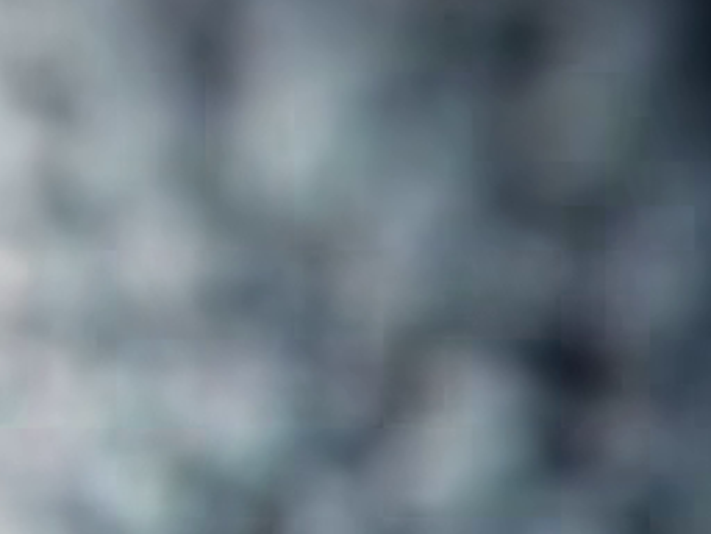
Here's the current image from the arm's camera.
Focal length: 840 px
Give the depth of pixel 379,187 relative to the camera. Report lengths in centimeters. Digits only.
7.5
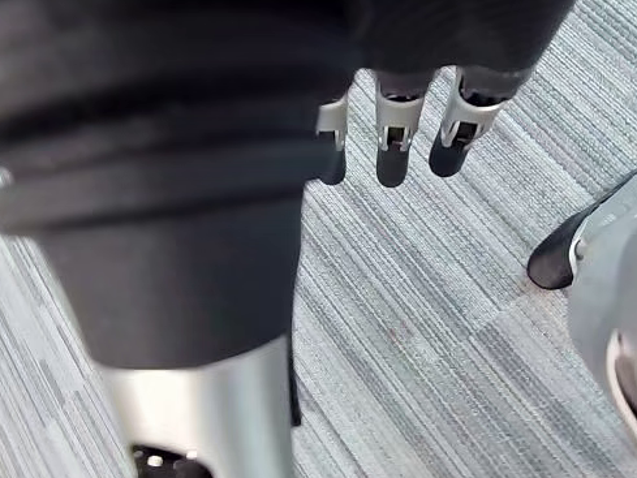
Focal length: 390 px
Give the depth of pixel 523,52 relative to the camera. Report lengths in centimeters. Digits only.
6.7
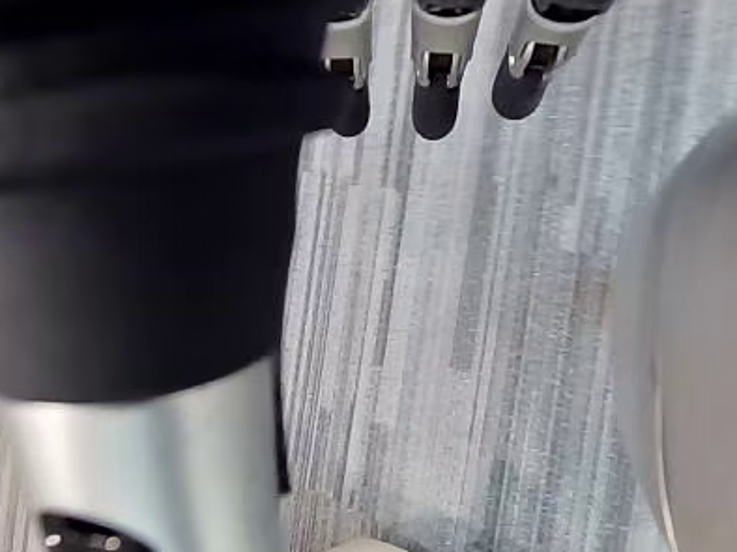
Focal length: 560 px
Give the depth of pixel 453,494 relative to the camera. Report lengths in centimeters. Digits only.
64.2
